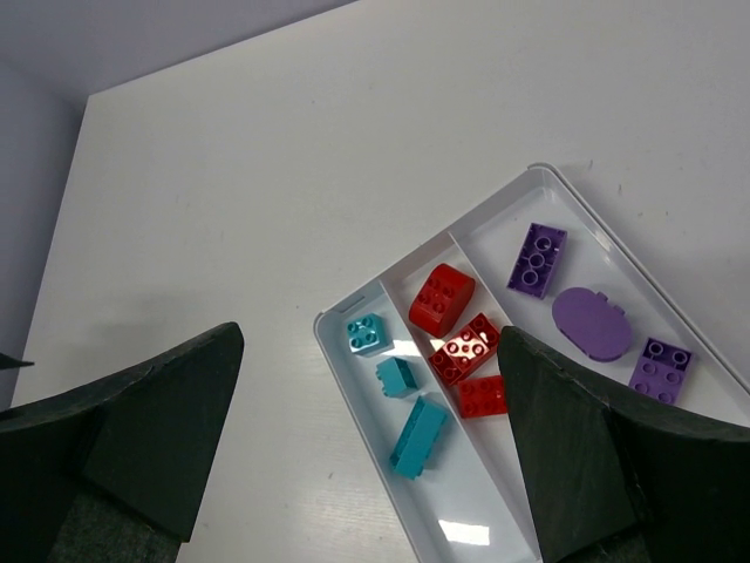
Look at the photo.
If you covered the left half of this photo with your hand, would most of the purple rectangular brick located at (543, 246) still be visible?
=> yes
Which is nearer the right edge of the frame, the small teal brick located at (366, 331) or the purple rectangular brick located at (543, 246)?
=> the purple rectangular brick
